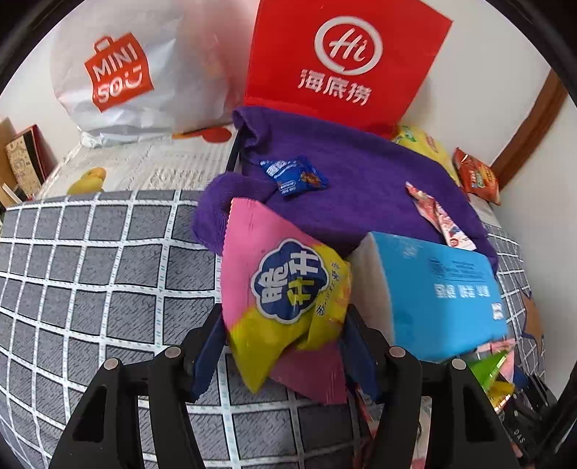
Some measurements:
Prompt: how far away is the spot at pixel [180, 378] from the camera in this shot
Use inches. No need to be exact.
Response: About 2 inches.

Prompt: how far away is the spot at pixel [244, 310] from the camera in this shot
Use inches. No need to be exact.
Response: About 4 inches.

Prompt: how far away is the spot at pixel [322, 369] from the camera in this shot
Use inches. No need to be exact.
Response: About 4 inches.

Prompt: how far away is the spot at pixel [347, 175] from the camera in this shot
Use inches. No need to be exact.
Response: About 10 inches.

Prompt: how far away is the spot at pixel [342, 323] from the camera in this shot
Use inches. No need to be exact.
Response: About 4 inches.

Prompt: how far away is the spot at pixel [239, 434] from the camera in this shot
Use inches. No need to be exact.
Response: About 4 inches.

